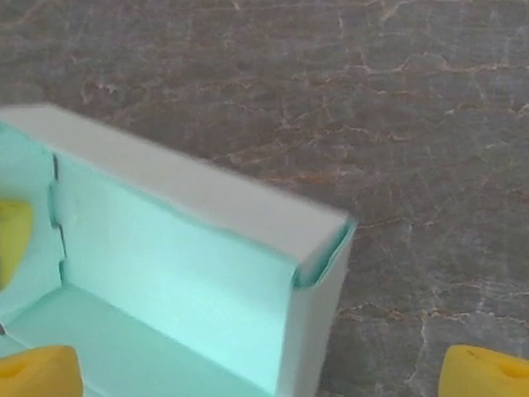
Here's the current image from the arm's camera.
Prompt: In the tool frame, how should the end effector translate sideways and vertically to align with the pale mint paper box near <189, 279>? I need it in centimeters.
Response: Aligning the claw with the pale mint paper box near <189, 279> in the gripper's own frame takes 3.0 centimeters to the left and 6.0 centimeters down.

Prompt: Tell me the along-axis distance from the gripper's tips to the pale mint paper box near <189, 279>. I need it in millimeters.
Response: That'd be 106 millimeters.

